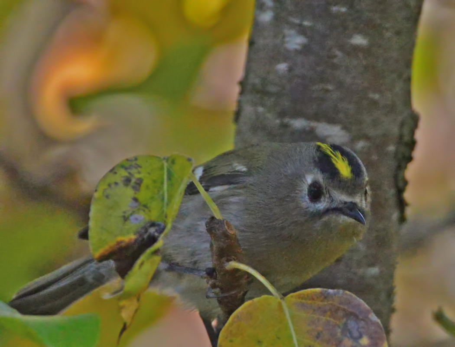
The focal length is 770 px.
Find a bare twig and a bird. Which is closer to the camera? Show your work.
Bare twig: pixel (222, 276), depth ≈ 14.6 cm
Bird: pixel (262, 213), depth ≈ 19.1 cm
Depths: 14.6 < 19.1
Closer to the camera: bare twig
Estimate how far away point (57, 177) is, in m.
0.21
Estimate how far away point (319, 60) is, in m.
0.19
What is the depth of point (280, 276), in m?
0.19
